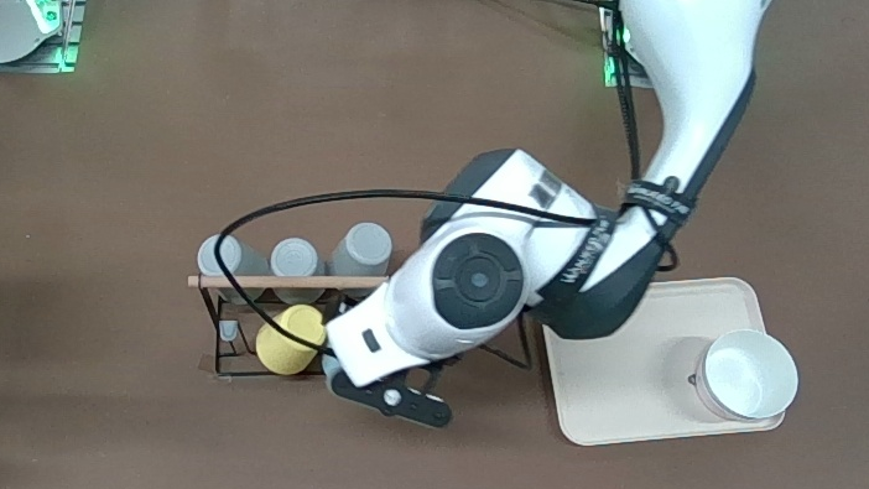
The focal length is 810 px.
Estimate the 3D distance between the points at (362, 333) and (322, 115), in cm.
61.6
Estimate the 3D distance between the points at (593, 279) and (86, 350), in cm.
73.4
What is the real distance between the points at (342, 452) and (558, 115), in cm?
62.0
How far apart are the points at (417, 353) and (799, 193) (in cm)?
82.1
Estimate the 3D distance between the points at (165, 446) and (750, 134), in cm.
98.4
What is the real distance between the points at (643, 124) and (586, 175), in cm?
12.4
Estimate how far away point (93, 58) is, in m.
1.275
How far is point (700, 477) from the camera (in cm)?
106.1
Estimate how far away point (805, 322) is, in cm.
112.9
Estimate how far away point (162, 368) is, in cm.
111.0
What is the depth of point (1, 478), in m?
1.058
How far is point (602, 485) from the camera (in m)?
1.055
